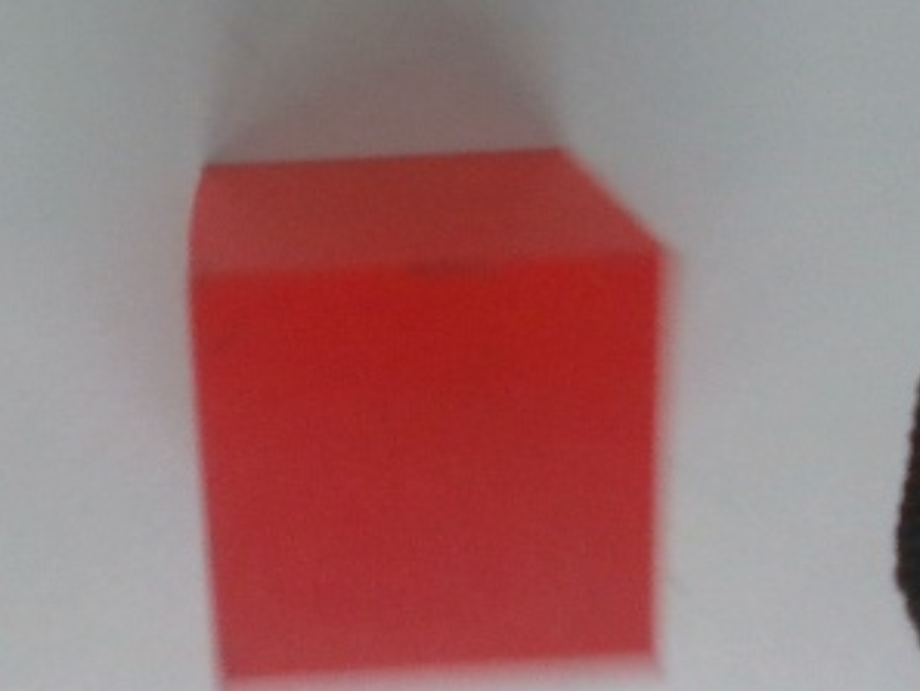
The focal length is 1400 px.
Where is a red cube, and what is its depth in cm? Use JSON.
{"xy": [425, 289], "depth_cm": 14.7}
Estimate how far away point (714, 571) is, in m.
0.214
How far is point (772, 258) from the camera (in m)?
0.201
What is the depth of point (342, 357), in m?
0.148
